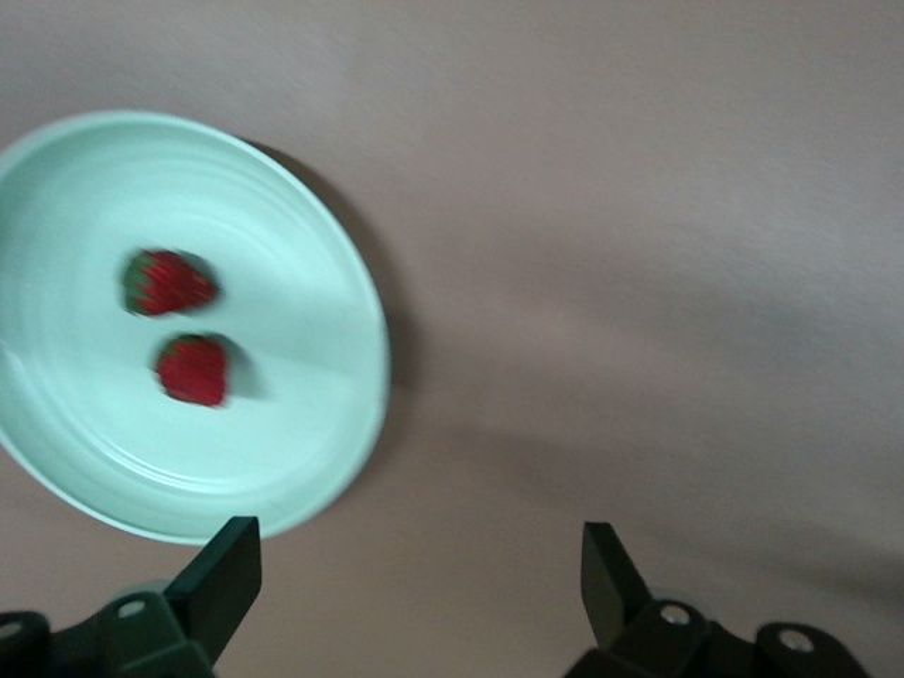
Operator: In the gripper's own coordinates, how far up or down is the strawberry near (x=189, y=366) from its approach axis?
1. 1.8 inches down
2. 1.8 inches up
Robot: 2.
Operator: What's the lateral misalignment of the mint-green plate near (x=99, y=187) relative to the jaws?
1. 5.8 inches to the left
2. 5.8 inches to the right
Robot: 1.
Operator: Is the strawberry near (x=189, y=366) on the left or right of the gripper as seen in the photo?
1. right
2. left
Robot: 2.
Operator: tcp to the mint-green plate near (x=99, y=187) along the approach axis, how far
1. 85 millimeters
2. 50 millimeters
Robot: 1.
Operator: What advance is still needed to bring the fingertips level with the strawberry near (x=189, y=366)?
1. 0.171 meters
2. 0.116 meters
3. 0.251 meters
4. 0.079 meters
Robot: 4.
